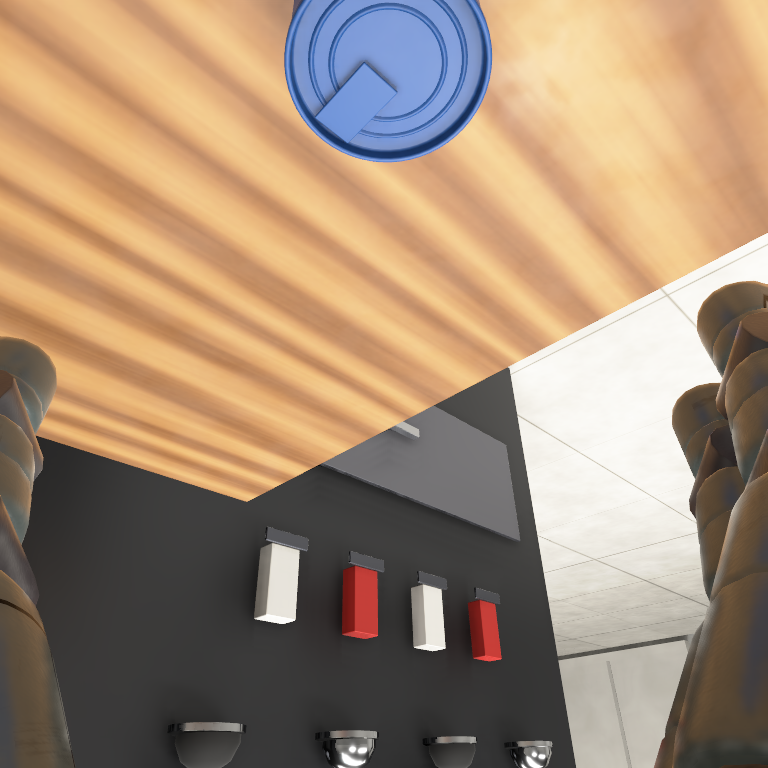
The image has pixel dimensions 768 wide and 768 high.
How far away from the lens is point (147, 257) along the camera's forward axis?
0.360 metres

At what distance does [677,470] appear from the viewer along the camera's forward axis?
2363 mm

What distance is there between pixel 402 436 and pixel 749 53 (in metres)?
1.000

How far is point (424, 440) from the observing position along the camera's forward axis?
4.183ft

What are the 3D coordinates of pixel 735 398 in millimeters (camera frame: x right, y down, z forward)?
(54, 2, 92)

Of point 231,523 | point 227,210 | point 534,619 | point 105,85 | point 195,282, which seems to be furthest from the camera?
point 534,619

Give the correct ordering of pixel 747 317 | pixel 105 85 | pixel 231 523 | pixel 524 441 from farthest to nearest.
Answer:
pixel 524 441, pixel 231 523, pixel 105 85, pixel 747 317

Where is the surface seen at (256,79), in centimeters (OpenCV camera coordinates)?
(-5.8, -13.7, 27.2)

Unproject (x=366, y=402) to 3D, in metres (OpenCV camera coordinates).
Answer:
(-0.015, 0.015, 0.500)

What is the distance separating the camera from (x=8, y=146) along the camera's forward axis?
29.7 centimetres

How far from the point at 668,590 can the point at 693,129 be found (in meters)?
4.159

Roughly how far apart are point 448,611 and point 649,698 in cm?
481.7

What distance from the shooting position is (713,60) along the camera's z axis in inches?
10.58

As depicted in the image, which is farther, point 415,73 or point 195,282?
point 195,282

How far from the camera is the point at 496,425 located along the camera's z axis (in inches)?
61.55

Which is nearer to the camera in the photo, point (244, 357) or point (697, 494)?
point (697, 494)

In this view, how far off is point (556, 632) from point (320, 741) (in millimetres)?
4501

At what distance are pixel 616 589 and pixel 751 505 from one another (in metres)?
4.182

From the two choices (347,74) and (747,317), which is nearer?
(747,317)

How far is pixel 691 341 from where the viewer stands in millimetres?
1674

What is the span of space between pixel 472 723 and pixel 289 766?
15.71 inches

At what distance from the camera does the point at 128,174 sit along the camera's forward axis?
312mm

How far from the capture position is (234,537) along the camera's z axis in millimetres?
870
